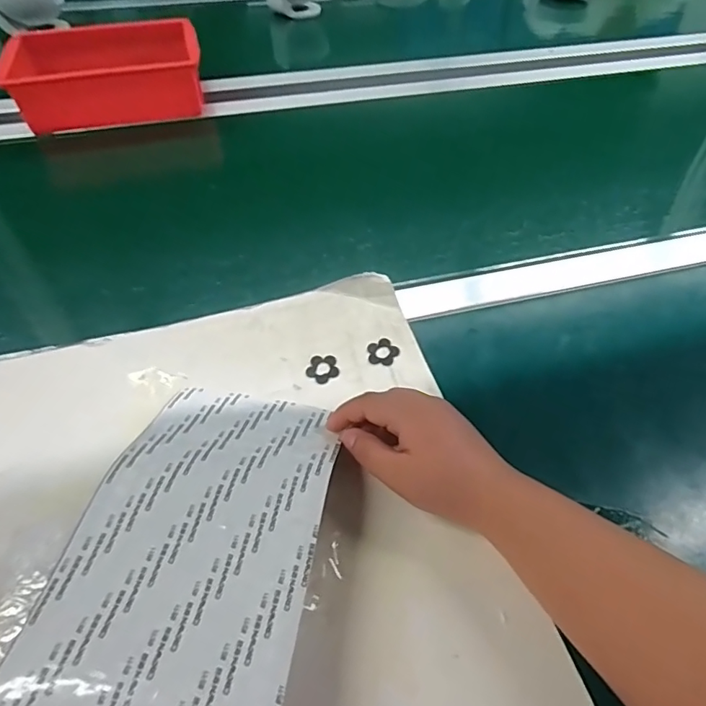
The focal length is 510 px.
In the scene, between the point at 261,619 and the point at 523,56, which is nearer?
the point at 261,619

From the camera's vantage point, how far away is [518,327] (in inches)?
17.54

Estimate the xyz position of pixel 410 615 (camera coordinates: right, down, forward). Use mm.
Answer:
(34, 152, 306)

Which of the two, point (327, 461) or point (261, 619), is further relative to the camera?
point (327, 461)

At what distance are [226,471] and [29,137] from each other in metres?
0.634

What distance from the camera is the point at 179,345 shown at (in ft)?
1.419

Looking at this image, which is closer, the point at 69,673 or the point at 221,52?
the point at 69,673

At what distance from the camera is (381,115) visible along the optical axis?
84.8 cm

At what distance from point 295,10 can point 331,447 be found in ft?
3.045

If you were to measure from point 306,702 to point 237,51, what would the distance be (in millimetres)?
1511

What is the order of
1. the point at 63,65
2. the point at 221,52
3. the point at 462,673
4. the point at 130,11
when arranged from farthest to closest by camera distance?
the point at 221,52, the point at 130,11, the point at 63,65, the point at 462,673

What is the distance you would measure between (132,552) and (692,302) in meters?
0.496

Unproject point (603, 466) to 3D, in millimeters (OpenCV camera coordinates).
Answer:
(185, 84, 372)

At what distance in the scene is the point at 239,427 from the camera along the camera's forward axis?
364 millimetres

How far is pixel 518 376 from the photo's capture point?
417 mm

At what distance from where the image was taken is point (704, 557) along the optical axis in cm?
32.4

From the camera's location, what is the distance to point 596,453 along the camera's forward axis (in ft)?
1.241

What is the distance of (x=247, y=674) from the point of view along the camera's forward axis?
0.848 ft

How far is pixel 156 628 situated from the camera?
27.1 cm

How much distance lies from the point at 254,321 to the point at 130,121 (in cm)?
42.2

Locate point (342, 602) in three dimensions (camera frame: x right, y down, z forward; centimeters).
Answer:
(-0.5, 14.5, 30.9)

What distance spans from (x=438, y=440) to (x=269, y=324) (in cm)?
19.8

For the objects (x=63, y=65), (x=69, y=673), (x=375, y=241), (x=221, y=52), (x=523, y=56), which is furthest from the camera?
(x=221, y=52)
